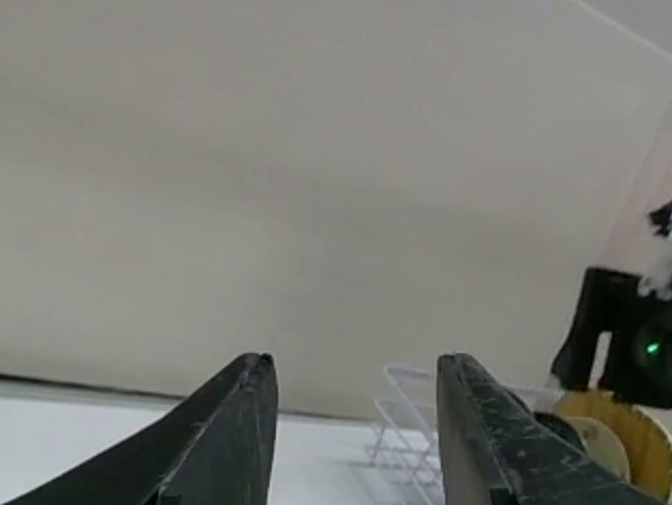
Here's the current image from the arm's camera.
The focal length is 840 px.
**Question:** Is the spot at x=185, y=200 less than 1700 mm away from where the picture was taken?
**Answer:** Yes.

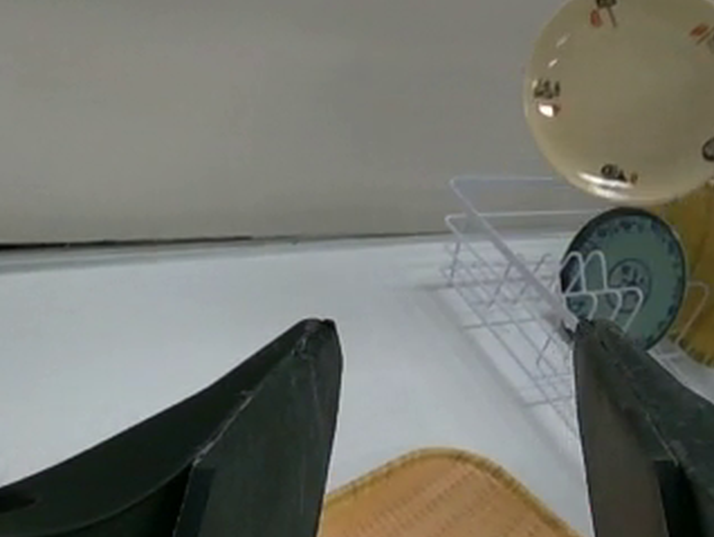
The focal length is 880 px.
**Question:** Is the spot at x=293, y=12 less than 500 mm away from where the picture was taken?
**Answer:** No.

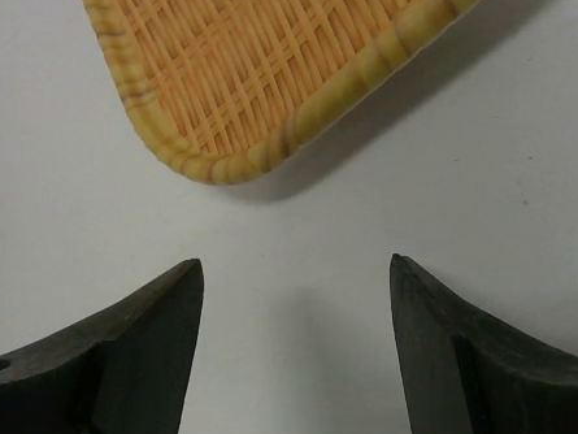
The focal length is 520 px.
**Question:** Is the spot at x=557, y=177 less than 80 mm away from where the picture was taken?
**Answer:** No.

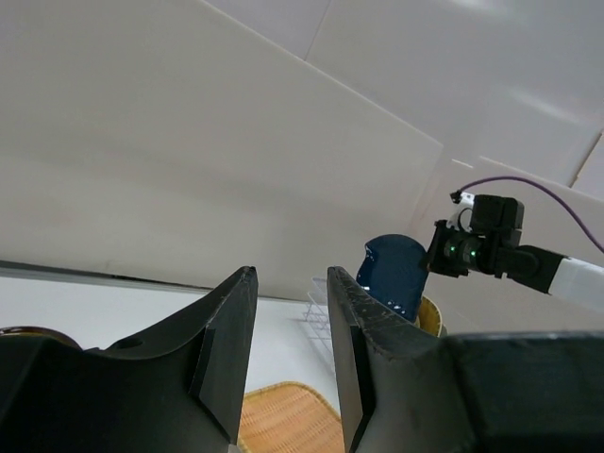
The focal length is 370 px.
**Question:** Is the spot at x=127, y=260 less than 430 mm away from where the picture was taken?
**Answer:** No.

